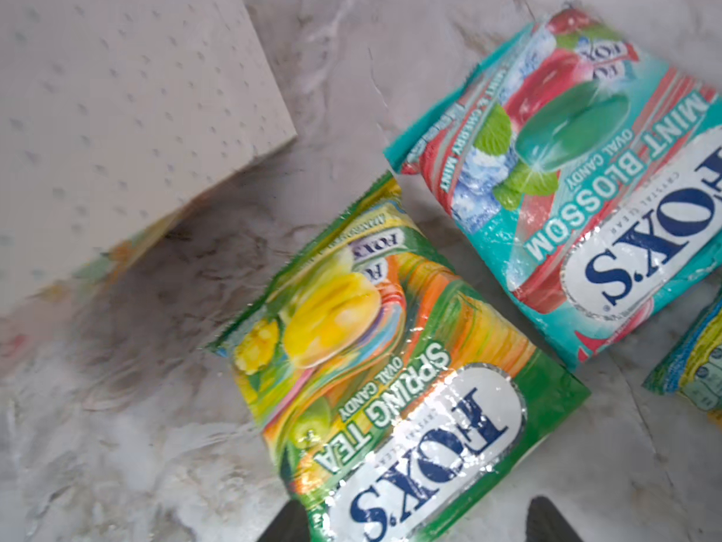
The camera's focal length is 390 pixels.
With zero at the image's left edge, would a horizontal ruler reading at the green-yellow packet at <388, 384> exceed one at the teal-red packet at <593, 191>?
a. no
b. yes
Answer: a
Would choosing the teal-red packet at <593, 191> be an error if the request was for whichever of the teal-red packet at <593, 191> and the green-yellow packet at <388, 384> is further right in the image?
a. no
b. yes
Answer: a
